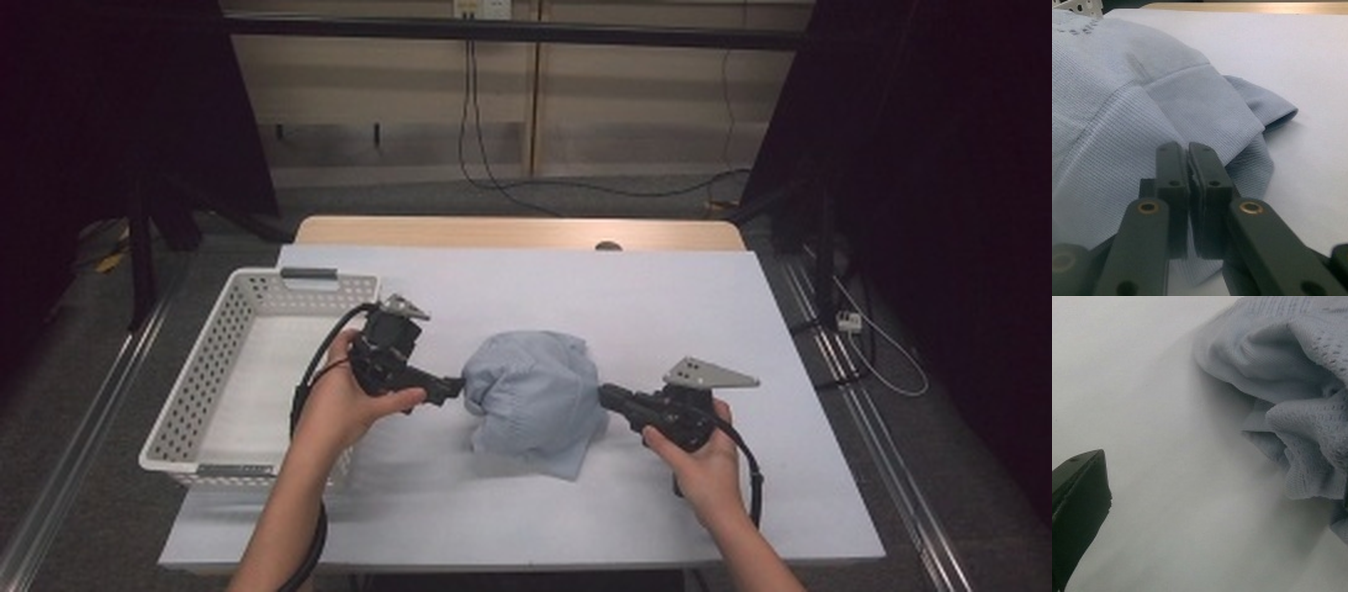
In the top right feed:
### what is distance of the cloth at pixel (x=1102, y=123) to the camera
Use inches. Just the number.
3.7

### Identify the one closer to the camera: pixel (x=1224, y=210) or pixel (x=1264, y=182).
pixel (x=1224, y=210)

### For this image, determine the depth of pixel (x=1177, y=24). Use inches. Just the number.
16.5

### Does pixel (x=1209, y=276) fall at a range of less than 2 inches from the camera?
nope

